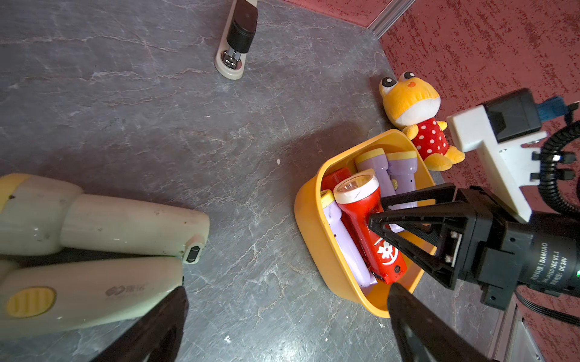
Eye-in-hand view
What advance is still needed to bring the fingertips level with the orange plush toy @ (411, 100) in cm?
Answer:
34.9
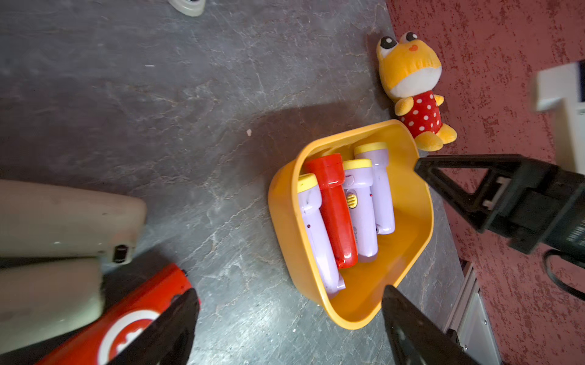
What advance is still needed to bring the fingertips level with the red flashlight @ (326, 166) in cm?
Answer:
14.3
